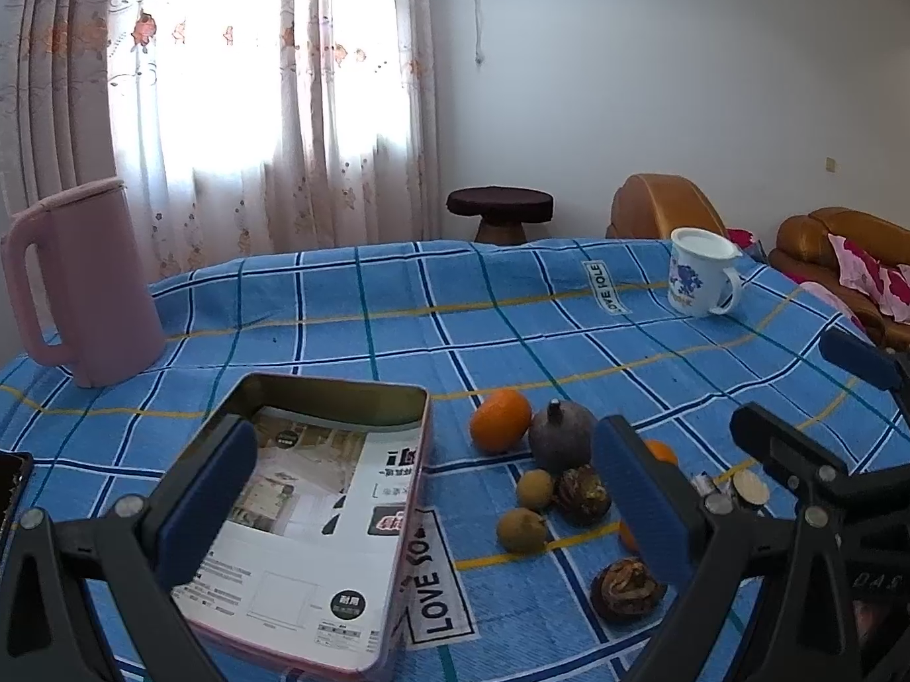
[request] If only the right half of the picture were blacked out, would the white mug be mostly blacked out too?
[reply] Yes
[request] Using column numbers that increase to the right, is the column of the white mug the smaller number compared with the orange at pixel x=498, y=425?
[reply] No
[request] Photographed from the same distance, which would take up more pixels in the image, the orange at pixel x=498, y=425 or the white mug?
[reply] The white mug
[request] If the left arm grips the orange at pixel x=498, y=425 across its width and the right arm grips the white mug the same way, which arm's gripper is open narrower, left arm or right arm?
[reply] Left arm
[request] If depth is the z coordinate along the optical axis, pointing away from the lens, is the depth of the white mug higher than that of the orange at pixel x=498, y=425?
[reply] Yes
